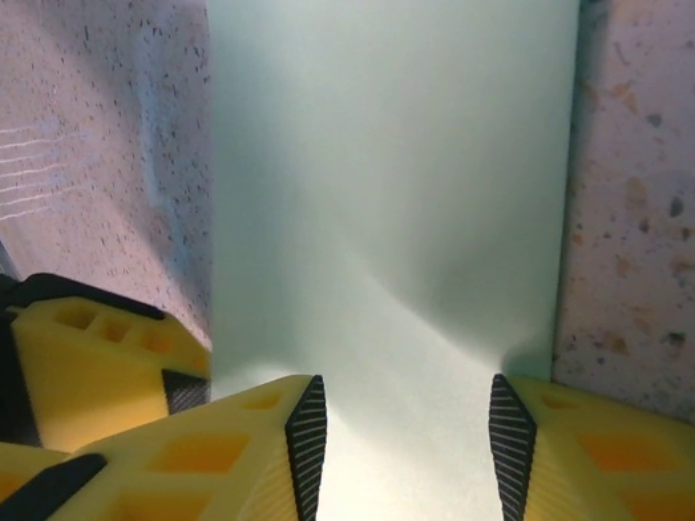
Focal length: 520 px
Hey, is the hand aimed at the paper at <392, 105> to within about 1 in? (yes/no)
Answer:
No.
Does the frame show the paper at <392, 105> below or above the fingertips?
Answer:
In the frame, the paper at <392, 105> is above the fingertips.
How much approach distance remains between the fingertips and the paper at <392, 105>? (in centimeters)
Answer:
2.3 cm along the approach axis.
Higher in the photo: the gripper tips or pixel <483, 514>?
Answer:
In the photo, the gripper tips appear higher than pixel <483, 514>.
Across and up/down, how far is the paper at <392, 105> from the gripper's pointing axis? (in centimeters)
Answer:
It's 0.3 cm left and 4.7 cm up in the gripper's frame.
